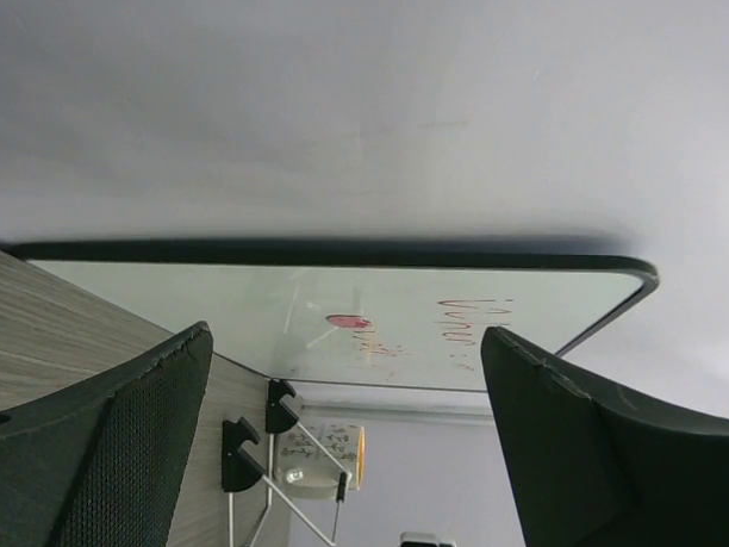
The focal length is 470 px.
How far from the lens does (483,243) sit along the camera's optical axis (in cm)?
18.0

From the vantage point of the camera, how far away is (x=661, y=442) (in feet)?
0.22

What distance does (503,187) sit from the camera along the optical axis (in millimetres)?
141

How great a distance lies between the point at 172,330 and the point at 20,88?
0.26 m

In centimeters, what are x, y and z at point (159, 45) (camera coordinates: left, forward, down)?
(4.2, 9.5, -4.7)

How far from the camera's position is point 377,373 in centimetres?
47.8

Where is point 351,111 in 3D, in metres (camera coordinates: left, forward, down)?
(0.003, 0.112, -0.039)

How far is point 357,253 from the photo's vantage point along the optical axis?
0.638 ft

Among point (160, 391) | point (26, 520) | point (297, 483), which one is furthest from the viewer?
point (297, 483)

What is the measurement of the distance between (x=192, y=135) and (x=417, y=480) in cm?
85.2

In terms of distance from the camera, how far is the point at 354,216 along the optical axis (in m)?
0.16

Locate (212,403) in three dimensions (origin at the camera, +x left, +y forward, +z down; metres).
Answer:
(0.142, 0.433, 0.121)

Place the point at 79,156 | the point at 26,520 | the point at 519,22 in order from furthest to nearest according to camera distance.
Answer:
1. the point at 79,156
2. the point at 519,22
3. the point at 26,520

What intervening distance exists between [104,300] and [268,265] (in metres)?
0.13

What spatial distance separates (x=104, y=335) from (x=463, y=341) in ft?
0.73

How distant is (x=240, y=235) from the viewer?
0.605ft

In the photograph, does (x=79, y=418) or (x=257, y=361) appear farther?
(x=257, y=361)

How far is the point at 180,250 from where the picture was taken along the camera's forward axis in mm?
204

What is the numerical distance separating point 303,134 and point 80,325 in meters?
0.20

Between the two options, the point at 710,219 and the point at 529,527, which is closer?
the point at 529,527

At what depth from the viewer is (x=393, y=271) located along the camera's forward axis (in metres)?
0.20

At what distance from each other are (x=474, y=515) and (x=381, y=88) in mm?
885

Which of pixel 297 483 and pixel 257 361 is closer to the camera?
pixel 257 361
